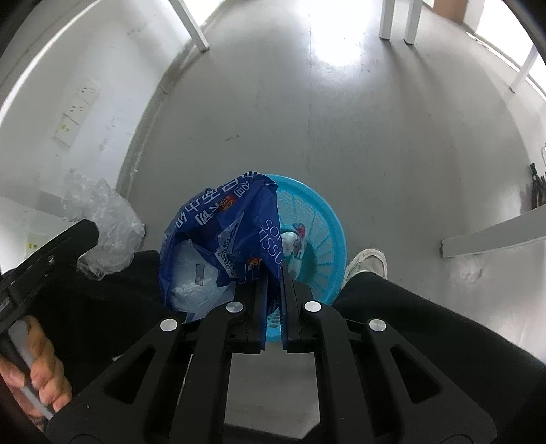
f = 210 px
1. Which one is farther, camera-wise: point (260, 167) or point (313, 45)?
point (313, 45)
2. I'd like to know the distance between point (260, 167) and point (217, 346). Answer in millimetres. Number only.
604
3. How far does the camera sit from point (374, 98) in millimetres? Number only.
608
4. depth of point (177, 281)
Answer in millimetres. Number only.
110
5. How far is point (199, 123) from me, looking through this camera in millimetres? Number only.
734
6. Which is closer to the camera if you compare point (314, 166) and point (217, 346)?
point (217, 346)
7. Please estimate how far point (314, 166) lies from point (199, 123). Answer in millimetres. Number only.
484
